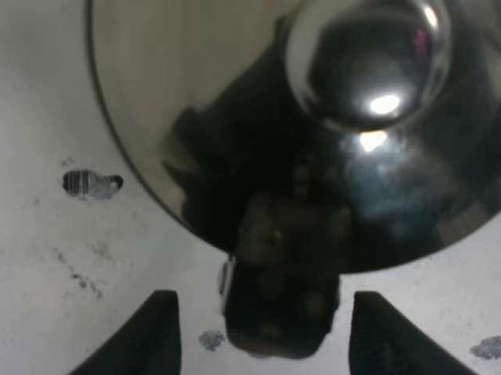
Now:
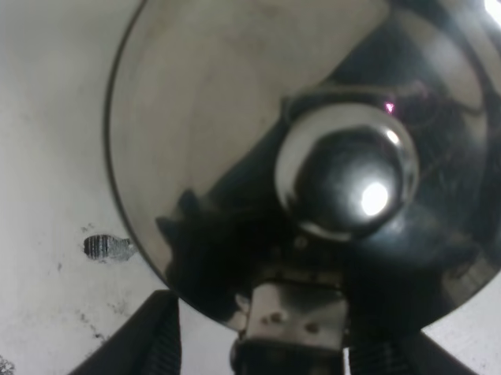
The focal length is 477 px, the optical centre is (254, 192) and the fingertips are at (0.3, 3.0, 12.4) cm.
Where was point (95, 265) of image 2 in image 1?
[74, 203]
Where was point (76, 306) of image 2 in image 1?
[53, 244]
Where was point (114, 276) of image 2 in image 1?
[95, 215]
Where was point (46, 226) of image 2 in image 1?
[23, 158]
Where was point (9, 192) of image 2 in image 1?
out of view
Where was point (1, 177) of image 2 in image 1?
out of view
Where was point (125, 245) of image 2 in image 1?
[107, 183]
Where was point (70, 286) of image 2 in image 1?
[48, 223]
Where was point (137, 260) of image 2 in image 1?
[120, 199]
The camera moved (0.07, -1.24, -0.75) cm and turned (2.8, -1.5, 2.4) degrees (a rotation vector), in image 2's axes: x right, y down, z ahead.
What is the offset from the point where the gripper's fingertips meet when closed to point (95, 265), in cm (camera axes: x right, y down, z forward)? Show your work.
In image 1: (74, 203)
Lens distortion: small
Without the rotation = (74, 203) rotated by (-2.8, 1.5, -2.4) degrees = (89, 233)
Parallax in y = 233 − 265 = -32 px
Pixels from centre = 233 − 192 = 41 px
Depth = (focal length × move down − pixels from centre × move ahead) / parallax = (477 × (-1.24) − 41 × (-0.75)) / (-32) = (-591.48 − (-30.75)) / (-32) = -560.73 / (-32) = 17.5 cm
Right of the camera = (x − centre x) × depth / focal length = (95 − 254) × 17.5 / 477 = -5.8 cm
Down from the camera = (y − centre y) × depth / focal length = (265 − 192) × 17.5 / 477 = 2.7 cm
From the fingertips = (right, down, depth) − fingertips = (-5.8, 2.7, 17.5) − (0.3, 3.0, 12.4) = (-6.1, -0.3, 5.1) cm
Would closing now pinch that exact spot? no
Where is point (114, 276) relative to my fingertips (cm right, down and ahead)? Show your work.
In image 1: (95, 215)
Lens distortion: small
Without the rotation = (95, 215) rotated by (-2.8, 1.5, -2.4) degrees = (110, 245)
Parallax in y = 245 − 276 = -31 px
Pixels from centre = 245 − 192 = 53 px
Depth = (focal length × move down − pixels from centre × move ahead) / parallax = (477 × (-1.24) − 53 × (-0.75)) / (-31) = (-591.48 − (-39.75)) / (-31) = -551.73 / (-31) = 17.8 cm
Right of the camera = (x − centre x) × depth / focal length = (114 − 254) × 17.8 / 477 = -5.2 cm
Down from the camera = (y − centre y) × depth / focal length = (276 − 192) × 17.8 / 477 = 3.1 cm
From the fingertips = (right, down, depth) − fingertips = (-5.2, 3.1, 17.8) − (0.3, 3.0, 12.4) = (-5.5, 0.1, 5.4) cm
Would closing now pinch that exact spot? no
